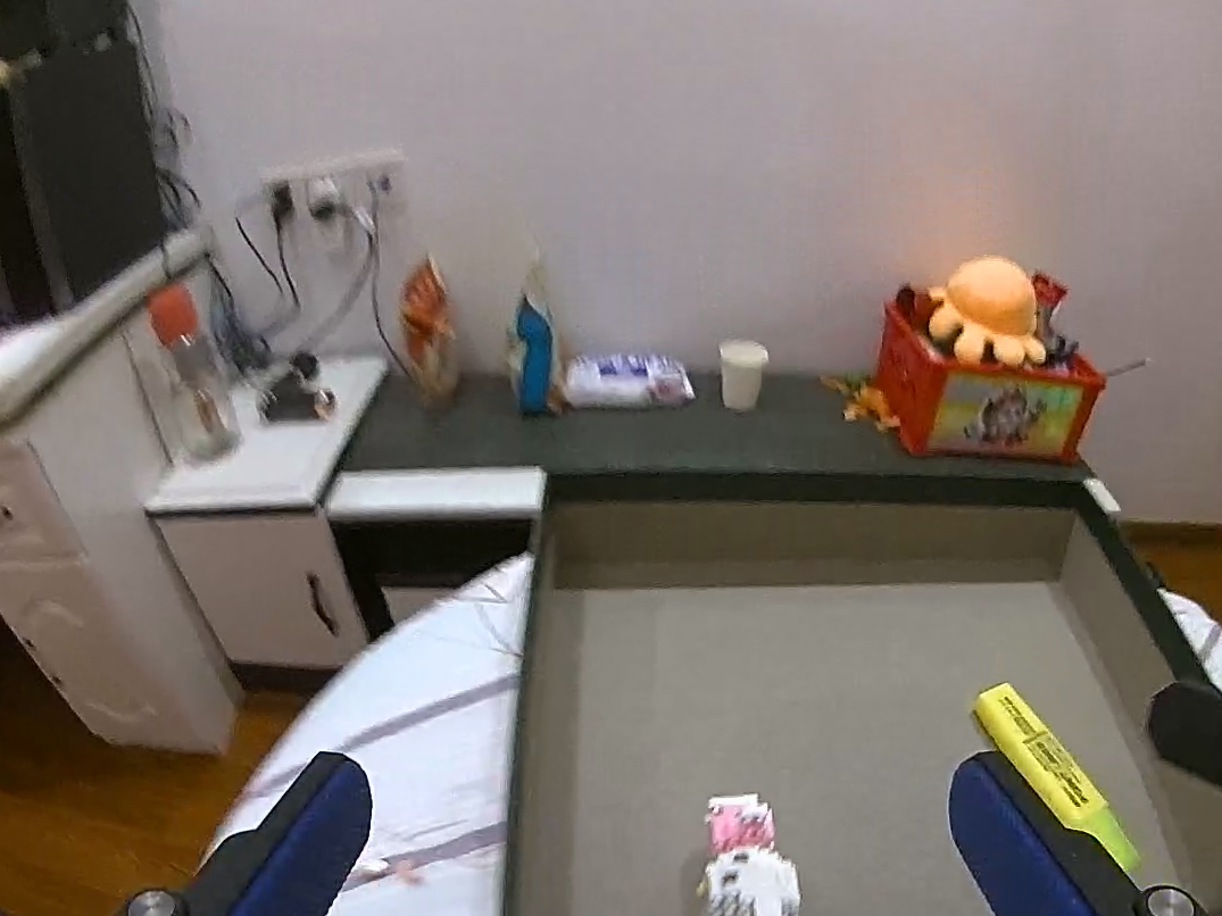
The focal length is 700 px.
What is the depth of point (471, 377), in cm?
112.3
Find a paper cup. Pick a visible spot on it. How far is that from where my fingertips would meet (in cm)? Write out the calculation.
Where the fingertips would meet: at (652, 738), depth ≈ 13.1 cm
Paper cup: at (742, 359), depth ≈ 102.1 cm
Forward = object depth − fingertip depth = 102.1 − 13.1 = 89.0 cm
Right of the fingertips ≈ 13.4 cm
Down from the fingertips ≈ -33.0 cm
Straight-line distance = √(forward² + right² + down²) = √(89.0² + 13.4² + (-33.0)²) = 95.9 cm
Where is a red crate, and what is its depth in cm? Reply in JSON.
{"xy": [952, 405], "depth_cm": 95.2}
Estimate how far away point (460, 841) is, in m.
0.24
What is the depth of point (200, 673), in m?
0.98
